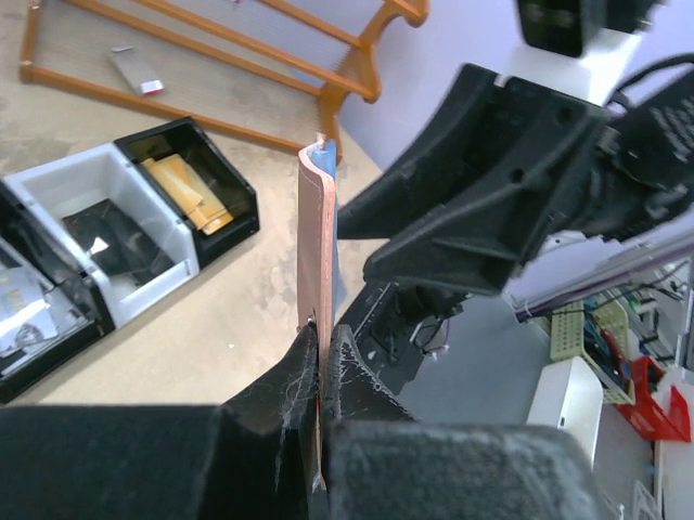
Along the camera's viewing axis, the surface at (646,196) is 26 centimetres out.
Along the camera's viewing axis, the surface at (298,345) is 12 centimetres out.
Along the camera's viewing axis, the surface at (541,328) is 102 centimetres out.
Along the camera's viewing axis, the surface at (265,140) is 73 centimetres out.
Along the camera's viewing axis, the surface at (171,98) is 68 centimetres out.
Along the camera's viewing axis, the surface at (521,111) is 22 centimetres out.
